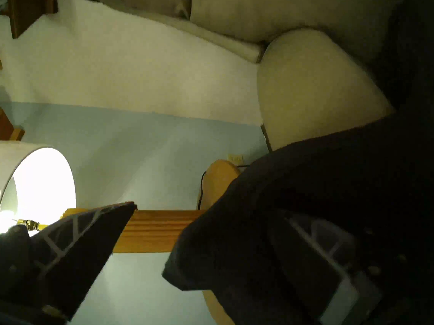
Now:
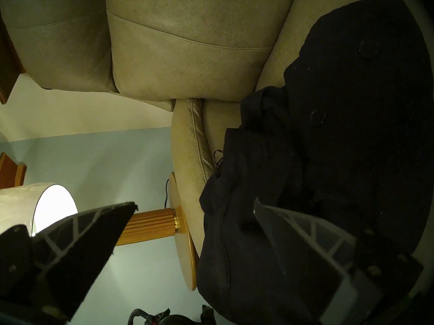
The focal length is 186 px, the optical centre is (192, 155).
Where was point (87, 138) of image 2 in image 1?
[102, 114]
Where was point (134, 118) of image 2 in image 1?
[161, 100]
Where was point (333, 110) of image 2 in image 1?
out of view
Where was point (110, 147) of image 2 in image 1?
[128, 128]
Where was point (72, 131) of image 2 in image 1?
[87, 103]
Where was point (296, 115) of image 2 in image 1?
out of view
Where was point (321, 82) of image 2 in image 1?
out of view
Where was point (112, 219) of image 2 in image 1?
on the gripper
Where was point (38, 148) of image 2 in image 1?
[42, 115]
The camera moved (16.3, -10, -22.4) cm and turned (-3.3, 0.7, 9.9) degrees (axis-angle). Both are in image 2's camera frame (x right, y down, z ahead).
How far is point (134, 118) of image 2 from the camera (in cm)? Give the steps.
Same point in image 1: (161, 100)
Lens distortion: small
With the camera's turn undone = (161, 100) rotated by (3.3, -0.7, -9.9) degrees = (148, 95)
Shift in y = 95 - 118 = -23 px
Pixels from centre = 95 - 155 = -60 px
Depth = (focal length · move down - pixels from centre · move ahead) / shift = (186 · (-10) - (-60) · (-22.4)) / (-23) = (-1860 - 1344) / (-23) = -3204 / (-23) = 139.3 cm
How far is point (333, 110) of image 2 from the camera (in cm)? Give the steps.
Same point in image 1: out of view, so can't triangulate
Depth by eye ≈ 18.8 cm
